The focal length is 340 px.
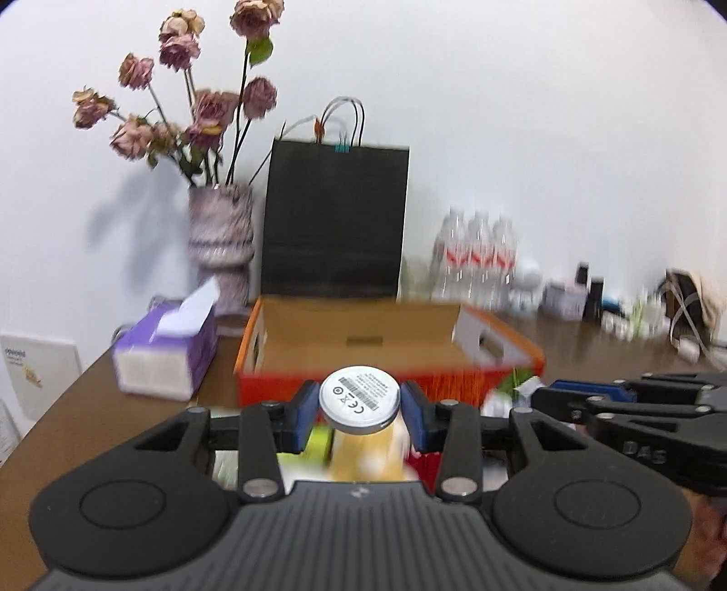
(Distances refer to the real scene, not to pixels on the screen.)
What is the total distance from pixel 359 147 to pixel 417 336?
1.161 feet

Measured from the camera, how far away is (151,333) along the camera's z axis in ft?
1.104

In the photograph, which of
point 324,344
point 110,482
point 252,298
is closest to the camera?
point 110,482

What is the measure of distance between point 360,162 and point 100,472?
23.93 inches

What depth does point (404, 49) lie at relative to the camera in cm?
59.8

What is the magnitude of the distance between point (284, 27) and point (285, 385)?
0.736m

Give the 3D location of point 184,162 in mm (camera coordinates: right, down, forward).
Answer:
(-316, -254, 504)

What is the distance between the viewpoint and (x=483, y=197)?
2.394 ft

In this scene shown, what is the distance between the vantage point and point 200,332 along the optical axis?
37.8 cm

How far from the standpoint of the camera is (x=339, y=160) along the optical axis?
0.576 m

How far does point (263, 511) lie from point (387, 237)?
587mm

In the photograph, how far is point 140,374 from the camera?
326 millimetres

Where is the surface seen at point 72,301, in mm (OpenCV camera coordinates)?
(-781, -11, 662)

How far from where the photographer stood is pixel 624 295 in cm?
88.2

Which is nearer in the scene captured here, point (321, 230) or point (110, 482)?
point (110, 482)

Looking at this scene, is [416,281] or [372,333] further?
[416,281]

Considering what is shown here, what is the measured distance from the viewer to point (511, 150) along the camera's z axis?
0.701 meters

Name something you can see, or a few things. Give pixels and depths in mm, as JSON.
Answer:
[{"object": "black paper bag", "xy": [336, 218], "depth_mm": 598}, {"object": "open orange-red cardboard box", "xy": [500, 345], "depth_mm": 438}, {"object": "purple tissue box", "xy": [166, 350], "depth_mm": 323}, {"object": "round silver lid", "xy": [359, 400], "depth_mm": 132}]
